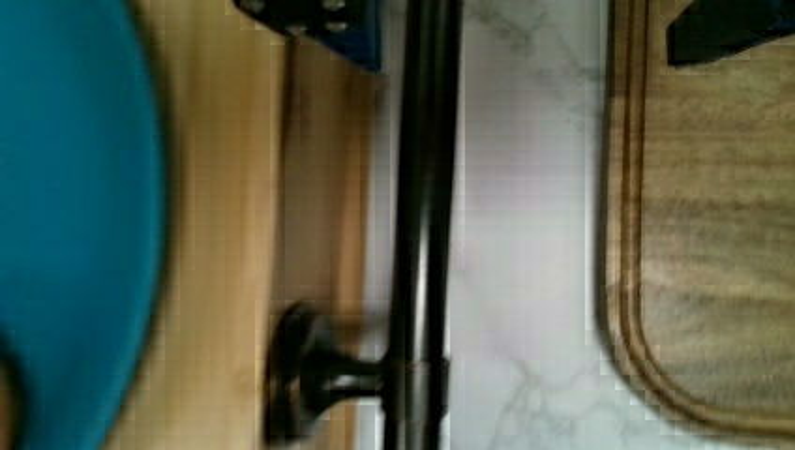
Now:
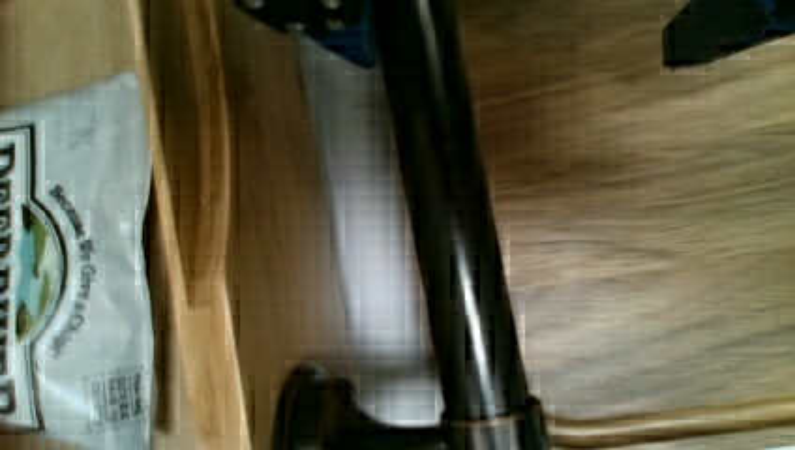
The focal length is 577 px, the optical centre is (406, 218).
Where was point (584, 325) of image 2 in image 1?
[735, 329]
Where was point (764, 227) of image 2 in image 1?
out of view
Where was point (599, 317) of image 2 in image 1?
[749, 326]
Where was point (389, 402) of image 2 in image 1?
[551, 355]
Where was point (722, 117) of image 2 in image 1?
out of view
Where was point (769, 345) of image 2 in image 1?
out of view
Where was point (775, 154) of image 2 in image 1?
out of view
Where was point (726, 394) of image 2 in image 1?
out of view
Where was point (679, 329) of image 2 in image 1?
out of view
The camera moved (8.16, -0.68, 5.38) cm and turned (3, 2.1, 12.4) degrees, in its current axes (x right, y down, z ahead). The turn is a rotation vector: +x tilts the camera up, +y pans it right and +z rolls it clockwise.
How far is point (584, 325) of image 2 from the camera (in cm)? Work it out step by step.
In image 1: (735, 329)
Lens distortion: small
Without the rotation = (735, 329) rotated by (-3, -2.1, -12.4) degrees = (729, 287)
Parallax in x = 729 − 584 = 145 px
Pixels from centre = 729 − 406 = 323 px
Depth = (focal length × move right − pixels from centre × move ahead) ÷ parallax = (577 × 8.16 − 323 × 5.38) ÷ 145 = (4708.32 − 1737.74) ÷ 145 = 2970.58 ÷ 145 = 20.5 cm
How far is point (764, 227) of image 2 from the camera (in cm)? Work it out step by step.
In image 1: out of view, so can't triangulate
Depth by eye ≈ 19.8 cm
